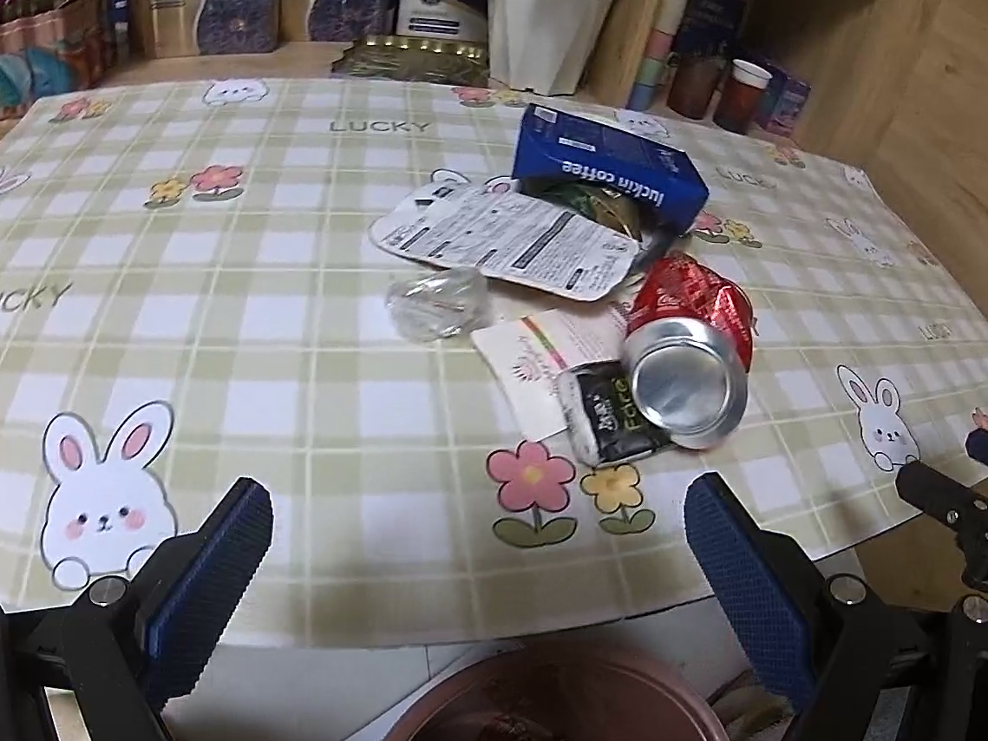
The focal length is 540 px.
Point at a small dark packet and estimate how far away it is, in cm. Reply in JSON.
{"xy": [610, 431], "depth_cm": 24.1}
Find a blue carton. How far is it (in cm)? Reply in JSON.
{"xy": [557, 145], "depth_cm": 36.8}
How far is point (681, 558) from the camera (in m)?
0.22
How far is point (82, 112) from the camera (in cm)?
43.3
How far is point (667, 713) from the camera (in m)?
0.31
